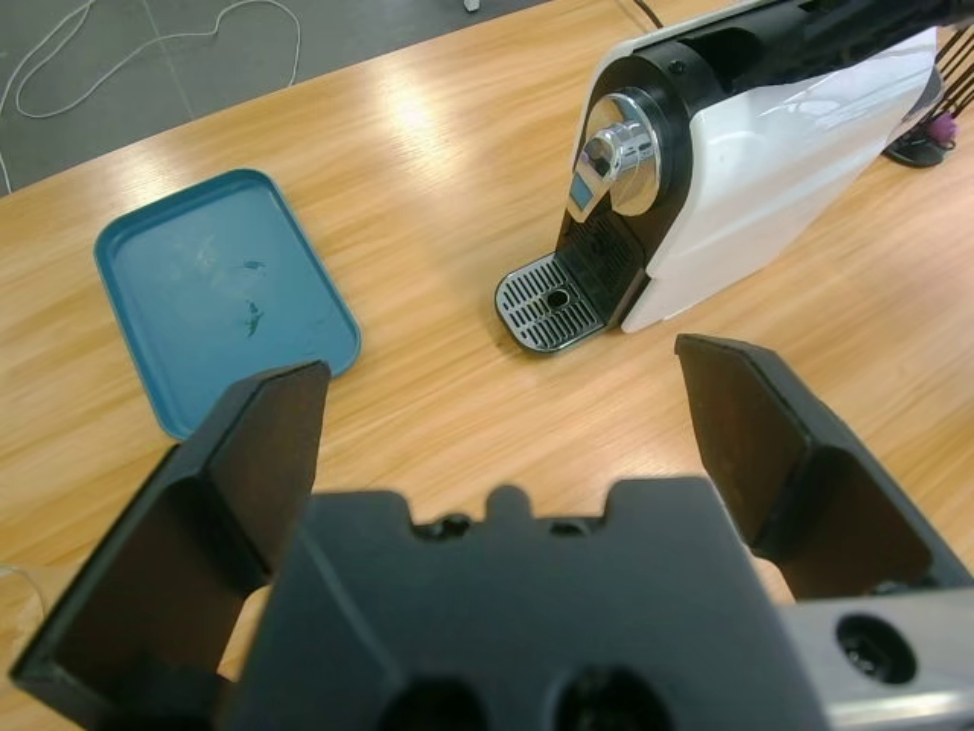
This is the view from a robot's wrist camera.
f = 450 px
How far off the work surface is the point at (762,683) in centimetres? 32.6 cm
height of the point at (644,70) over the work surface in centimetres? 20.6 cm
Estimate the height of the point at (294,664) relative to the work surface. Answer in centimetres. 32.1 cm
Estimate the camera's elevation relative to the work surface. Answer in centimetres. 36.9 cm
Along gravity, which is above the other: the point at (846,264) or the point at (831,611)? the point at (831,611)
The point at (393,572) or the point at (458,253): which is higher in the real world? the point at (393,572)
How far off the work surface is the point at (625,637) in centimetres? 32.2 cm
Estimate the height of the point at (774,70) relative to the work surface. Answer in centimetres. 21.6 cm
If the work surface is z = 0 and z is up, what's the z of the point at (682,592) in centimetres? 32.0 cm
